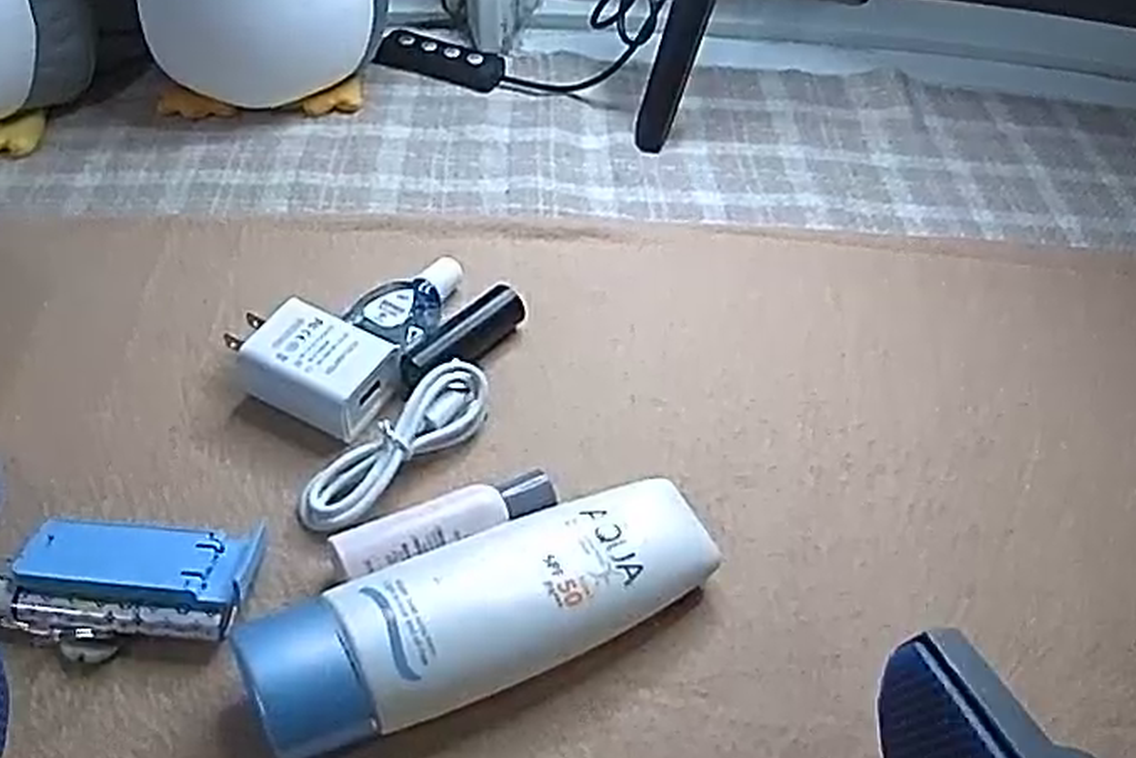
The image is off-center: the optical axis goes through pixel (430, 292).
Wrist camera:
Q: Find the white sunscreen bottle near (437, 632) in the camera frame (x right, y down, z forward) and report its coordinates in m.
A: (0.000, 0.080, 0.271)
